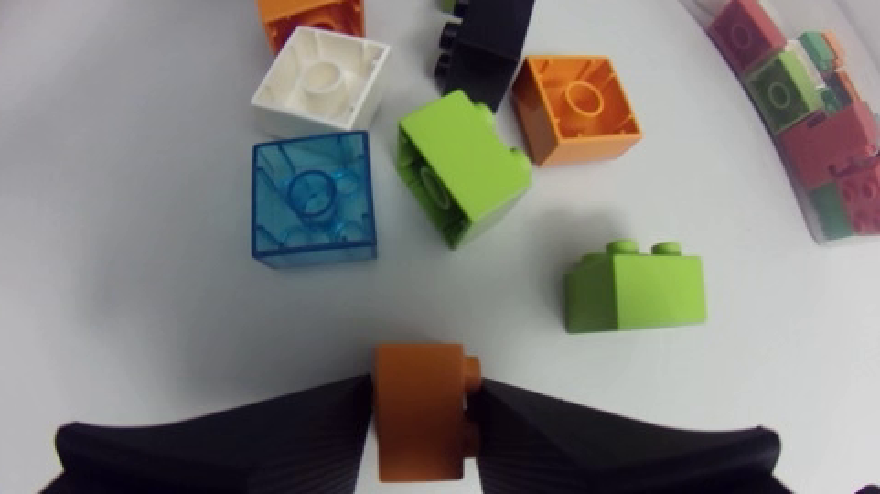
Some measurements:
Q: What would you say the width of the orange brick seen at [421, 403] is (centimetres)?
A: 2.0
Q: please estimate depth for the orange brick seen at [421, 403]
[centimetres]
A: 8.8
